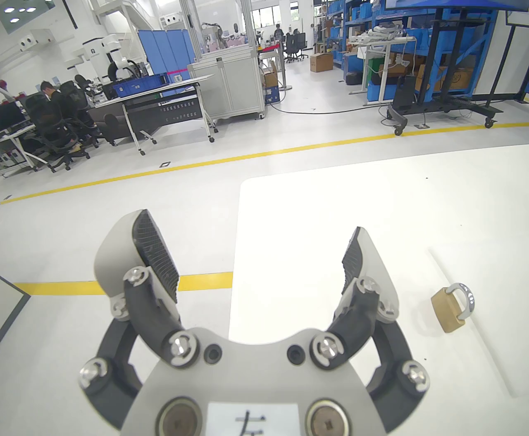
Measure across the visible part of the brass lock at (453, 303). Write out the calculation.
Actual span ≈ 4.3 cm
Edges: (446, 287), (463, 325)
Apparent span = √((463 − 446)² + (325 − 287)²) = 42 px
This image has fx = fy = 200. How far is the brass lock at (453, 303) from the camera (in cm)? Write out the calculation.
Depth = focal length × actual span ÷ apparent span = 200 × 4.3 ÷ 42 = 20.5 cm
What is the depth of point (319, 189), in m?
0.438
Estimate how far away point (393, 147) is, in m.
1.797
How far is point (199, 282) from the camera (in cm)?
113.6
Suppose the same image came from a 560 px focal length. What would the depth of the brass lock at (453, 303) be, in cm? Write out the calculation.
Depth = focal length × actual span ÷ apparent span = 560 × 4.3 ÷ 42 = 57.3 cm
